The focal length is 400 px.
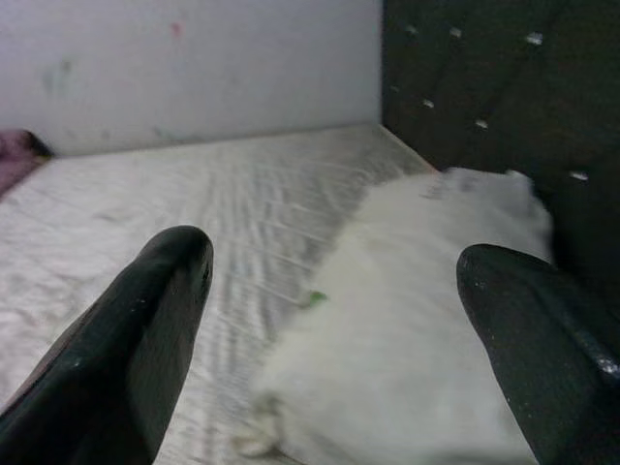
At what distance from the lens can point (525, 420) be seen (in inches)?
3.08

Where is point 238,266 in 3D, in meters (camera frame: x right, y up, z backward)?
(-0.144, -0.068, -0.788)

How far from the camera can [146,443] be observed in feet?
0.226

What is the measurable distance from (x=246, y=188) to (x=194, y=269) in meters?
1.049

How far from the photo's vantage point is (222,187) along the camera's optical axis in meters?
1.135

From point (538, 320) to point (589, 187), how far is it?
676mm

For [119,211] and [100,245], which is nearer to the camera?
[100,245]

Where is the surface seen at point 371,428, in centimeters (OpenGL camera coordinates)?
(5.7, -18.3, -36.9)

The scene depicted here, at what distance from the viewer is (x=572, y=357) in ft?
0.211

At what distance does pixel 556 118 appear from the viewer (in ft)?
2.164

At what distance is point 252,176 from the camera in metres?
1.185

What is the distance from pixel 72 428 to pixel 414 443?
0.357 meters

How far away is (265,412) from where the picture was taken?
1.476 ft

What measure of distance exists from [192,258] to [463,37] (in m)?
1.001

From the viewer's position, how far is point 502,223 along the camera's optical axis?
21.74 inches

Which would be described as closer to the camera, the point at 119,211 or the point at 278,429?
the point at 278,429

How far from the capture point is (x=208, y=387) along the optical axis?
1.783 ft

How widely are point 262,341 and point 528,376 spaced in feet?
1.862

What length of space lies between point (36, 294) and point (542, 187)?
972 mm

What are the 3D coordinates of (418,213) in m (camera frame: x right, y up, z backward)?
(0.158, 0.028, -0.580)

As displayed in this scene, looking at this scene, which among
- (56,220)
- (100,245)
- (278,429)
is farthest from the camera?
(56,220)

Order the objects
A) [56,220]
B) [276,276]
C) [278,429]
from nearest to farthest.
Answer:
[278,429], [276,276], [56,220]

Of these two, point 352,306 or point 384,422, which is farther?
point 352,306
